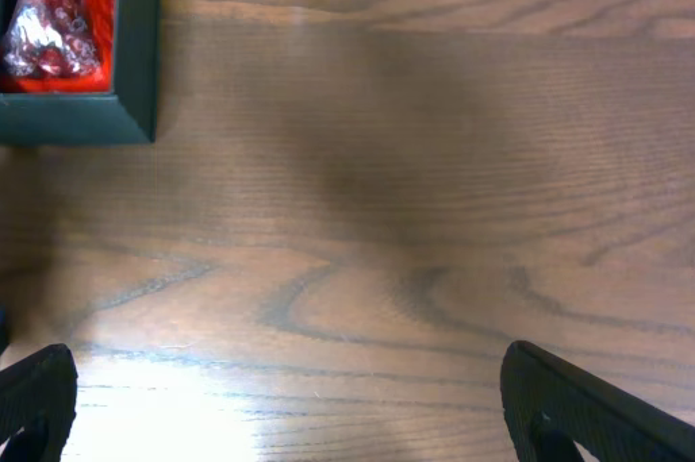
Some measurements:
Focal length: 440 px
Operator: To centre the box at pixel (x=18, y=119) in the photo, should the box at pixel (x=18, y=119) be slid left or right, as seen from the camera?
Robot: right
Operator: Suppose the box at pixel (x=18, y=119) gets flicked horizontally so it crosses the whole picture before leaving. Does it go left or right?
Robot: right
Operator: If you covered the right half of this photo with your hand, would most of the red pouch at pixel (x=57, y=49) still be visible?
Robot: yes
